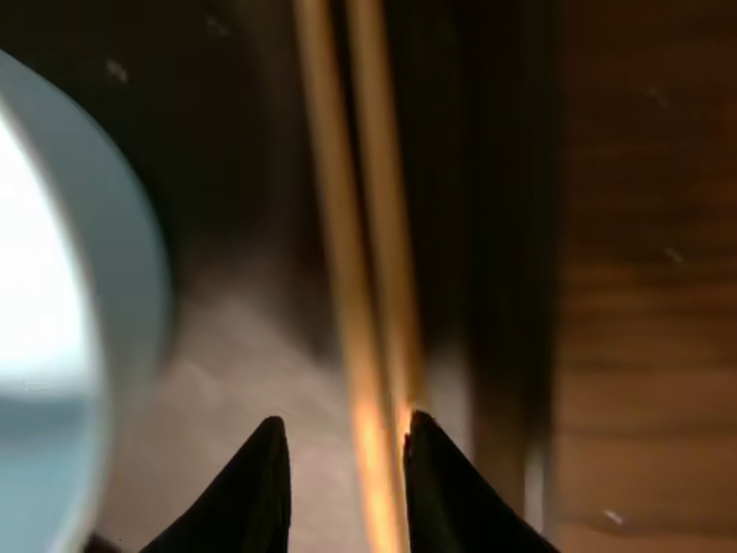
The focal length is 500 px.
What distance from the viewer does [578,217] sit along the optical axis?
107 mm

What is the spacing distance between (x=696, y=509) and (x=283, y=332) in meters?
0.105

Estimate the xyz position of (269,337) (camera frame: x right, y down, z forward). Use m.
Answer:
(-0.023, 0.014, 0.115)

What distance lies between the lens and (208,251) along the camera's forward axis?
111 millimetres

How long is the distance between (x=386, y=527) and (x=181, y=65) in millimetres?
117

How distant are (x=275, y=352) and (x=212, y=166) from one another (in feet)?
0.146

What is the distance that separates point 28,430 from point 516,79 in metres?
0.134

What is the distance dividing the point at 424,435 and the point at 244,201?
0.201 ft

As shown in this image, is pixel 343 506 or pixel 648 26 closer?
pixel 648 26

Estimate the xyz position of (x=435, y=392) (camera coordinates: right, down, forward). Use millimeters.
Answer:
(15, 27, 116)

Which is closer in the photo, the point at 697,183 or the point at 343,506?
the point at 697,183

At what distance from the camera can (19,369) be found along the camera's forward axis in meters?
0.114

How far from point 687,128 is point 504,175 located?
36mm

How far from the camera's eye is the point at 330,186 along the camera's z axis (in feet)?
0.342

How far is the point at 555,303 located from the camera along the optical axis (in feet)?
0.364

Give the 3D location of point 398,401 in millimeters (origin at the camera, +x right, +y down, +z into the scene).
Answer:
(7, 29, 116)

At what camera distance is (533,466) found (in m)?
0.121

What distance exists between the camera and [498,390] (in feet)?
0.382

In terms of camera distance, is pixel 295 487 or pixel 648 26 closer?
pixel 648 26

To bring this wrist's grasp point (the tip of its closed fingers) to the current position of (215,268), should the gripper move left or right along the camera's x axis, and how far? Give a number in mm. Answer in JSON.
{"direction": "left", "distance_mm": 29}

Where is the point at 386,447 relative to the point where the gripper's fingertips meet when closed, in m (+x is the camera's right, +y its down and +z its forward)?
(0.010, 0.006, 0.024)

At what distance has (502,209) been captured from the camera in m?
0.107

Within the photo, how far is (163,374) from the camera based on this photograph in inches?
4.68

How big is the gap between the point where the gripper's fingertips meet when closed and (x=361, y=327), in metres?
0.029

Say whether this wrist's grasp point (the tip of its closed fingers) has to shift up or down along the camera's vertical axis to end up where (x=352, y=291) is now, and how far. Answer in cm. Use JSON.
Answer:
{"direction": "up", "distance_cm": 3.1}
